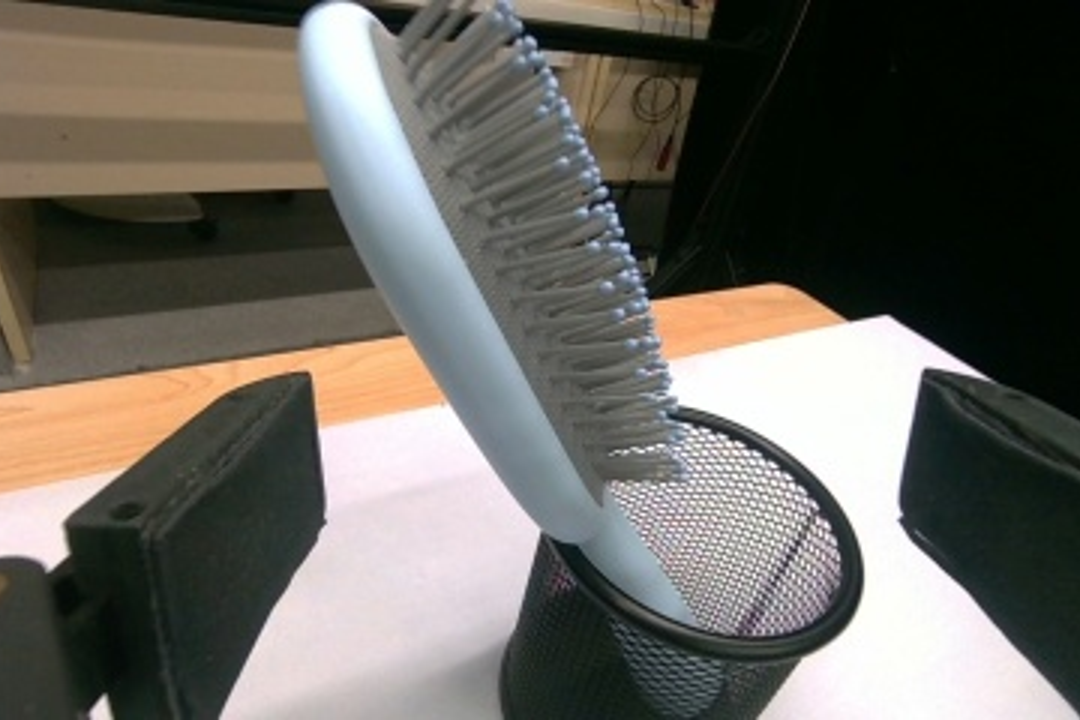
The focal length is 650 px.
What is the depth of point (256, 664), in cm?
21.8
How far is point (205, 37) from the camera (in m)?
1.08
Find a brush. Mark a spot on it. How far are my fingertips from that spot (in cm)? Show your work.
Where the fingertips would meet: pixel (597, 403), depth ~ 11.4 cm
Brush: pixel (472, 196), depth ~ 10.2 cm
Ahead = object depth - fingertip depth = 10.2 - 11.4 = -1.2 cm
Right of the fingertips ~ -2.0 cm
Down from the fingertips ~ -3.3 cm
Straight-line distance = sqrt(ahead**2 + right**2 + down**2) = sqrt((-1.2)**2 + (-2.0)**2 + (-3.3)**2) = 4.0 cm
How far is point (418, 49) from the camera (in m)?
0.10
